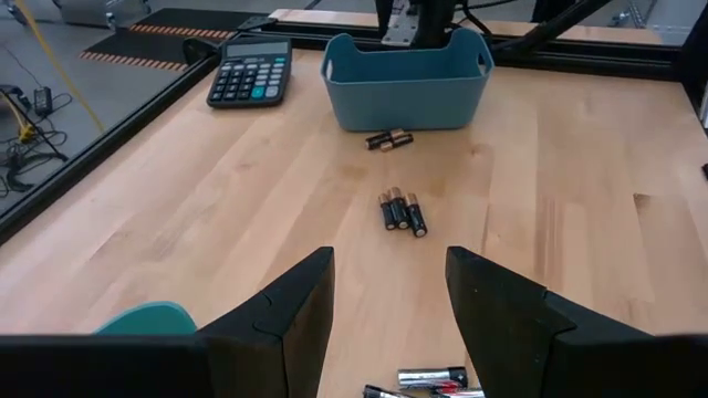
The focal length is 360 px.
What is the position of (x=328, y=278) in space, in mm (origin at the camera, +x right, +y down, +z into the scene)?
(-7, 19, 92)

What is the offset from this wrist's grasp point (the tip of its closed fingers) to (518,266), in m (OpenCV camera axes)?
(0.136, 0.039, 0.213)

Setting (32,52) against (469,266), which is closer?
(469,266)

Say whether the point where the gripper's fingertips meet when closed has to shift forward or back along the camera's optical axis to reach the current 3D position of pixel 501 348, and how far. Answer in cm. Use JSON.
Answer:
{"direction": "back", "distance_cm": 3.6}

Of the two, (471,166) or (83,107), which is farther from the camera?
(83,107)

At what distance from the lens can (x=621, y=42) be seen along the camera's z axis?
1.810ft

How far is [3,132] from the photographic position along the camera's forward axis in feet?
7.25

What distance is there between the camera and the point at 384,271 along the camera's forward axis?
330 mm

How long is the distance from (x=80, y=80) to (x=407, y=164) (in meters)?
3.18

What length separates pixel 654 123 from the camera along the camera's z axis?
44.7 cm

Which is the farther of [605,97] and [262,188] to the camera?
[605,97]

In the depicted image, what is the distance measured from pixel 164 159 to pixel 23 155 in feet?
7.50

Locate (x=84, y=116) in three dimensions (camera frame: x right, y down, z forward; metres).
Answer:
(-1.746, -0.551, 2.272)

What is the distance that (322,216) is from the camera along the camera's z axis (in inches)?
15.05

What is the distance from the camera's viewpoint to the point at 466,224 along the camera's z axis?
360 mm

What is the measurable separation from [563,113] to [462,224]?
0.25 metres

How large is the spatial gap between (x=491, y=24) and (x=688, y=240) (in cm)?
50.3

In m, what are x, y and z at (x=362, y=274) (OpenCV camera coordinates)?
(0.005, 0.066, 0.329)

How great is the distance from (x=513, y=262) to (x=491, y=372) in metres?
0.27

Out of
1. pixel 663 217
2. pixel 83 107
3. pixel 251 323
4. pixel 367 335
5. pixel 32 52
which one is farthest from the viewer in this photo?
pixel 32 52

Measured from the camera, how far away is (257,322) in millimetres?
62

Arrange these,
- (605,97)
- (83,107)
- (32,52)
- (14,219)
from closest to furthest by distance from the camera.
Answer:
(14,219), (605,97), (83,107), (32,52)

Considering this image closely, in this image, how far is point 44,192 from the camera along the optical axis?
16.55 inches

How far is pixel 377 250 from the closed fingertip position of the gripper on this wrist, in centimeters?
23.9

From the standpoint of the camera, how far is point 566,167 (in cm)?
40.5

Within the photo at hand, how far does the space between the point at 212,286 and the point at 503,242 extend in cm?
27.8

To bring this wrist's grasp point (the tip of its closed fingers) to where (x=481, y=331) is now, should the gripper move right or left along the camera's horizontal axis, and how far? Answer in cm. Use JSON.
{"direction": "right", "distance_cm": 1.9}
